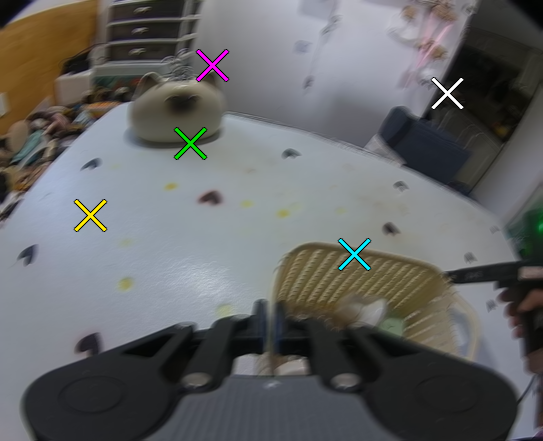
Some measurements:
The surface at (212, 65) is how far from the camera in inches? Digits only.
35.7
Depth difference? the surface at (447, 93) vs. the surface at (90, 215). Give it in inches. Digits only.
64.7
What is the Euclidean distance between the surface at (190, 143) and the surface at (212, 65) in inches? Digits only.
32.8
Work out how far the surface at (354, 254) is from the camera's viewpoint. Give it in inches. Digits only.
7.9
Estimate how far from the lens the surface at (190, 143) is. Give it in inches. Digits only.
15.7
